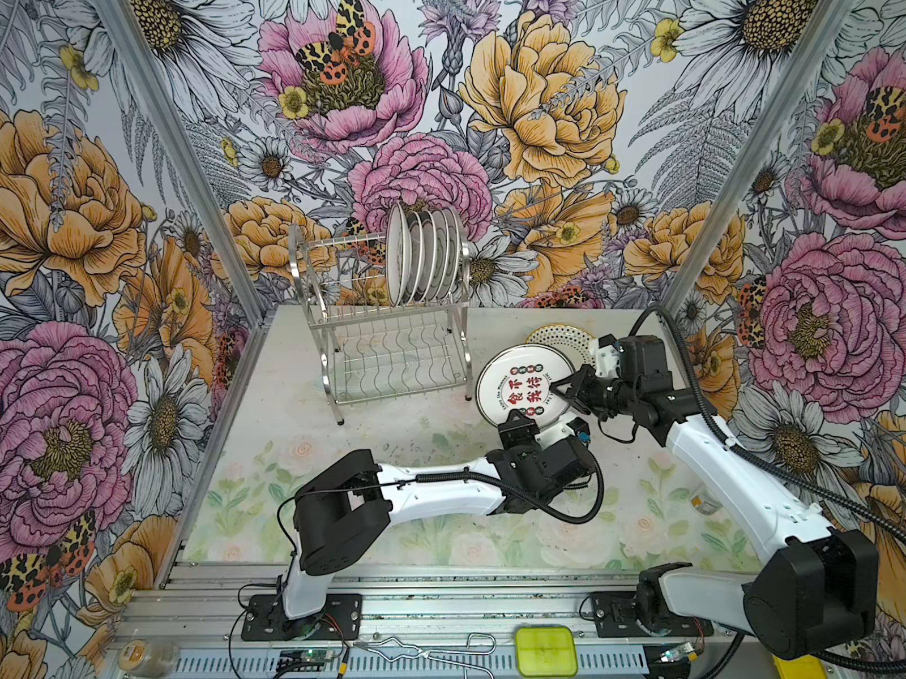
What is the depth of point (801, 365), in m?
0.814
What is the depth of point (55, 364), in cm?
62.5
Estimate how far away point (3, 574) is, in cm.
55.4
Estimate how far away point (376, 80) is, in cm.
82.6
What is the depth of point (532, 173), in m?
0.970
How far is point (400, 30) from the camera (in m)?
0.768
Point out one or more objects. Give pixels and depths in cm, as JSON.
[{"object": "green square lid box", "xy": [542, 652], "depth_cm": 70.5}, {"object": "small green circuit board", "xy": [299, 656], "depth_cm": 72.0}, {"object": "bent metal wire hook", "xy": [390, 648], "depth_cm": 72.7}]
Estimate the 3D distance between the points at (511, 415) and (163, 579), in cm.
74.8
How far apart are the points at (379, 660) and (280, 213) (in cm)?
94.6
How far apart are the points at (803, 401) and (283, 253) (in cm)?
120.0
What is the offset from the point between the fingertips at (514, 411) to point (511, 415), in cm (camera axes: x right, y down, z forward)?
-0.8, 0.5, -1.8
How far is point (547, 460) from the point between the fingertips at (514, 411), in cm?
20.9
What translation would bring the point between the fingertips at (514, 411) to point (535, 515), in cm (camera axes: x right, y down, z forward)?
5.1, 21.9, 5.1
